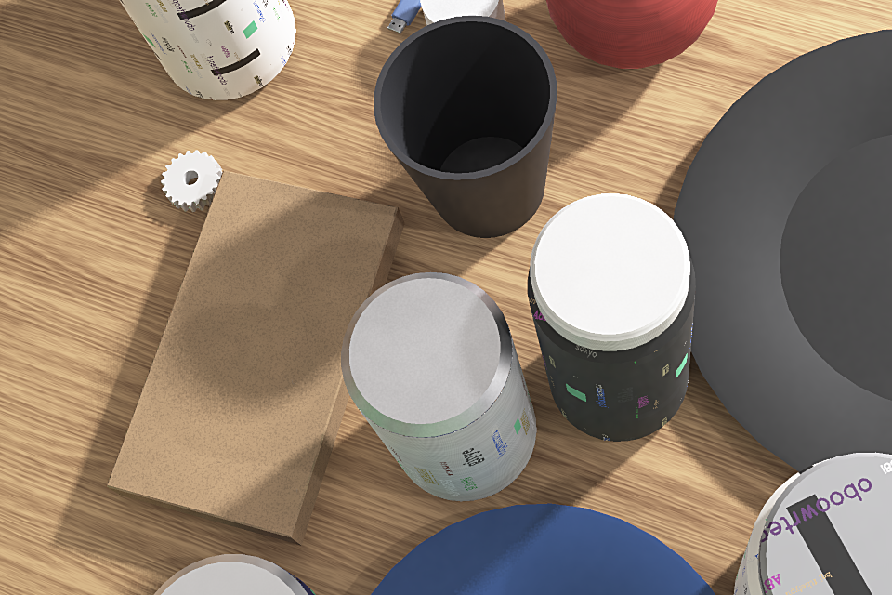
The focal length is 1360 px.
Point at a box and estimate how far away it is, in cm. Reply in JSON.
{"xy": [256, 357], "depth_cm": 63.1}
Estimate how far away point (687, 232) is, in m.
0.63
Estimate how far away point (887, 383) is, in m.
0.60
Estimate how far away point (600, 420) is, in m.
0.58
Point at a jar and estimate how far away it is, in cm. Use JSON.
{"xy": [613, 314], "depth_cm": 48.6}
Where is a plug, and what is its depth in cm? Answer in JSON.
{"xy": [404, 15], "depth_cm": 70.2}
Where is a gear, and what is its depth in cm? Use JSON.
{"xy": [187, 172], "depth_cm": 68.6}
